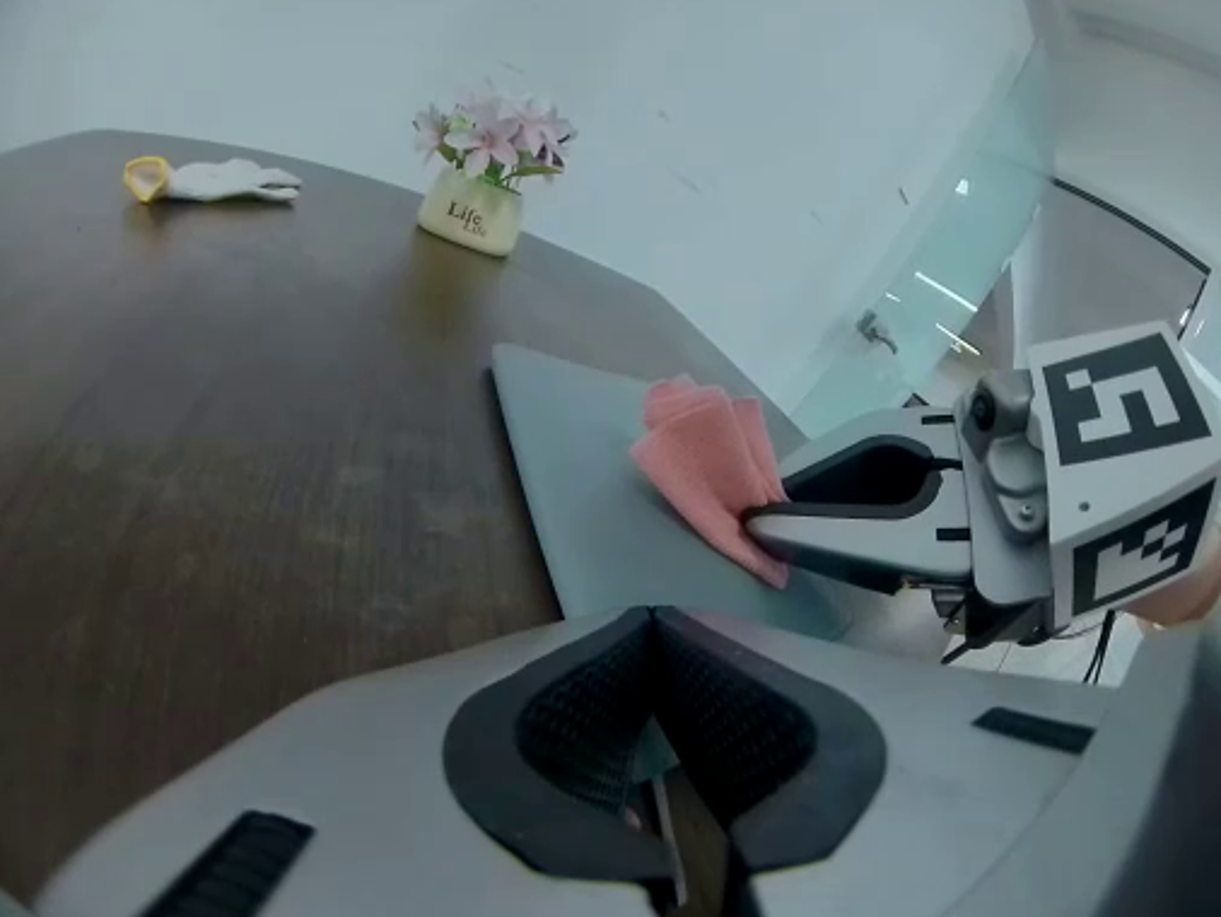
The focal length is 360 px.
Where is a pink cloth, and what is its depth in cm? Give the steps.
Location: (708, 457)
Edge pixels: (685, 519), (767, 437)
Size in pixels = √((767 − 685)² + (519 − 437)²) = 116 px
True size ≈ 5.7 cm
Depth = focal length × true size / size in pixels = 360 × 5.7 / 116 = 17.7 cm
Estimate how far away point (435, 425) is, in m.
0.157
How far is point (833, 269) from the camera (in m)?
0.997
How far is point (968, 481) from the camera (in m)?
0.124
